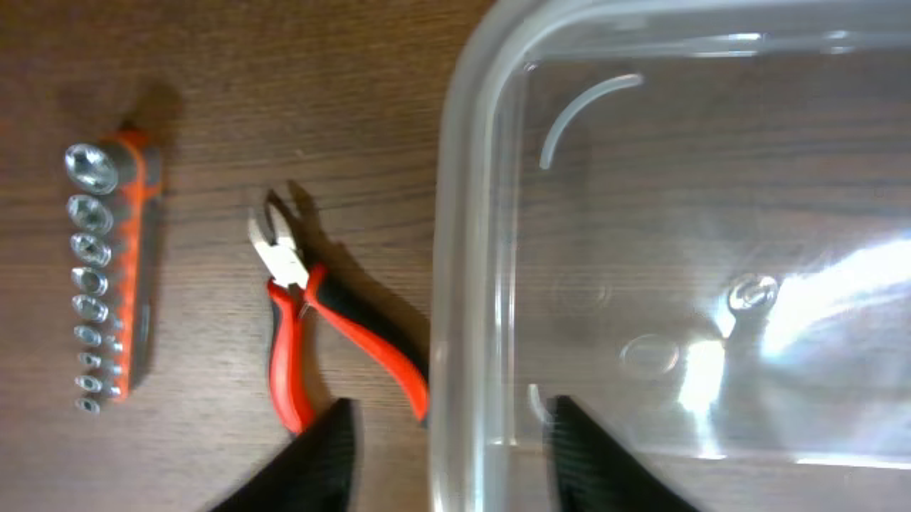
The TCP must translate sideways to align with the pliers, by 0.056 meters left.
In the tool frame, the up-or-down offset from the tool line to the container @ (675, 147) is 0.039 meters up.
Relative to the end effector, the container falls on the right.
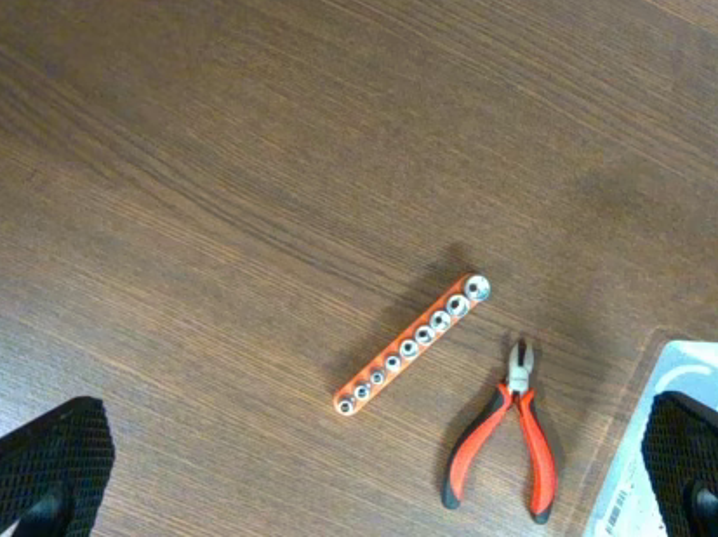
The TCP must translate sideways to align with the orange bit holder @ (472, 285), by 0.057 meters right.
Relative to the end effector, the pliers falls on the right.
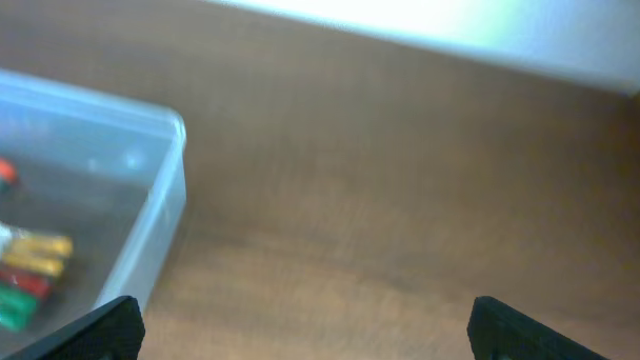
The TCP must translate sideways to align with the container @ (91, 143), by 0.191 meters left.
